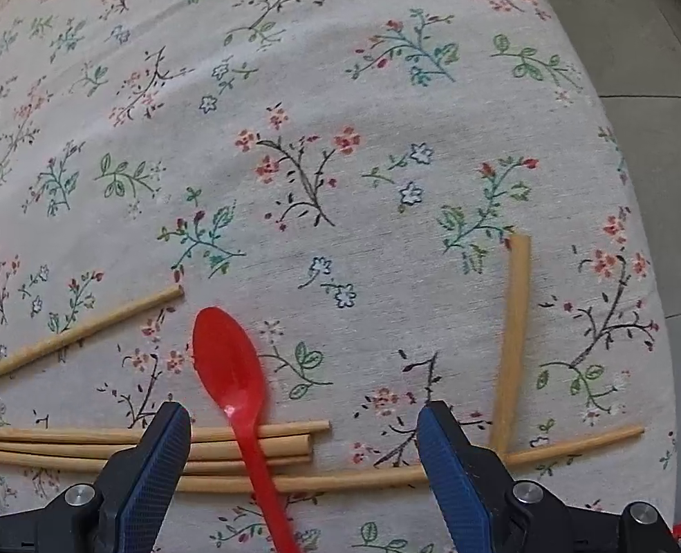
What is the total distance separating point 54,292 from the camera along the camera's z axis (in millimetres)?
192

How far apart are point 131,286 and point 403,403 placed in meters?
0.133

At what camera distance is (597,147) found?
15.2cm

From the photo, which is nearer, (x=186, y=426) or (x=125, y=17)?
(x=186, y=426)

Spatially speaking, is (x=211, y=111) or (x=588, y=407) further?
(x=211, y=111)

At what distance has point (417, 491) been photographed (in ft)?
0.492

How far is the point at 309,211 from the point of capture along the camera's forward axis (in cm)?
17.1

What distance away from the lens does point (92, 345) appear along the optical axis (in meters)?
0.183

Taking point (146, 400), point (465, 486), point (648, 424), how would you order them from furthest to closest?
point (146, 400), point (648, 424), point (465, 486)

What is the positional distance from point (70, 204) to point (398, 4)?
20.1cm

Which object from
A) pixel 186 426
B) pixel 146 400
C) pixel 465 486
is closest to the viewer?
pixel 465 486

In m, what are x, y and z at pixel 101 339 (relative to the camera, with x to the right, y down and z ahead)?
(-0.117, 0.030, 0.183)

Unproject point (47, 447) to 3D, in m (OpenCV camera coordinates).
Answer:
(-0.159, 0.092, 0.177)

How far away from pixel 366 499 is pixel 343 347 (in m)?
0.063

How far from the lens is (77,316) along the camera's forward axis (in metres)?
0.188

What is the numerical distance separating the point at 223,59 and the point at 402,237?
130 mm

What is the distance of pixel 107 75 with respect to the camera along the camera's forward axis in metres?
0.210

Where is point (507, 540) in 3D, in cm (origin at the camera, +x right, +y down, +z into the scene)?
(3.3, 4.9, 6.4)

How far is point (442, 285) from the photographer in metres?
0.158

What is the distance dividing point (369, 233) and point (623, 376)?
119 mm

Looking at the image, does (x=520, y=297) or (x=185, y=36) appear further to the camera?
(x=185, y=36)

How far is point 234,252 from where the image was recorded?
0.175 meters

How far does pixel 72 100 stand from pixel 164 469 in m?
0.239
